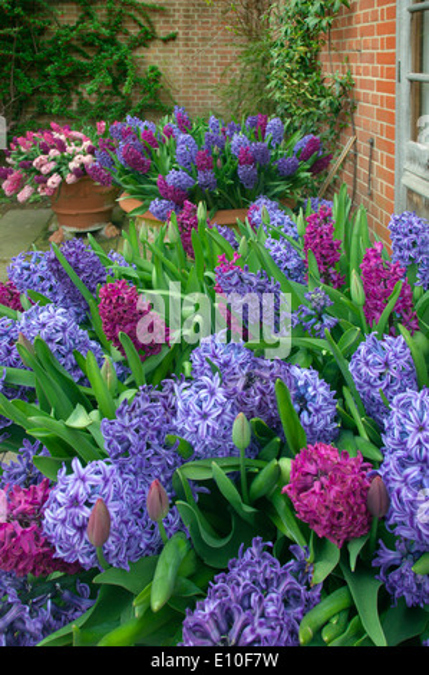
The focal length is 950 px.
**Question:** Is the magenta hyacinth flower seen at (330, 491) small enough across to fit a 4.3 cm opening? Format: JSON
**Answer:** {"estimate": false}

**Question:** What's the purple hyacinth flower seen at (254, 602)'s width in cm? Format: JSON
**Answer:** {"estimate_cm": 9.8}

**Question:** Give the 3D distance separating the purple hyacinth flower seen at (254, 602) and the terracotta pot seen at (83, 204). Answer in cm. Format: JSON
**Answer:** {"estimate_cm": 316.9}

